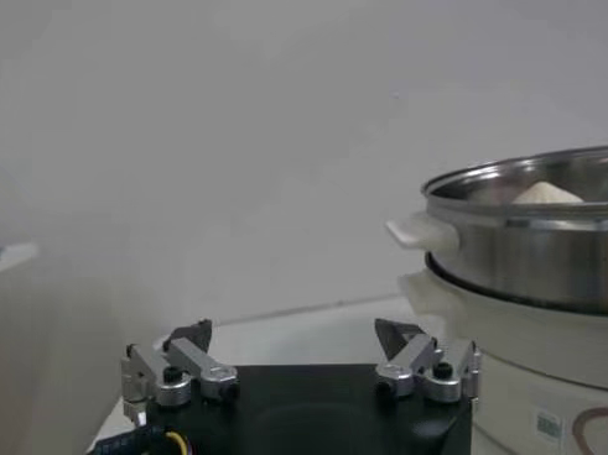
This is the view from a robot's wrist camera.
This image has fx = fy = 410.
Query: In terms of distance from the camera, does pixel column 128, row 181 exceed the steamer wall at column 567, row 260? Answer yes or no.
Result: Yes.
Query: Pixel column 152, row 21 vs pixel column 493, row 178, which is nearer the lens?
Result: pixel column 493, row 178
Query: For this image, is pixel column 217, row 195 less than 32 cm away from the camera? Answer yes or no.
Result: No.
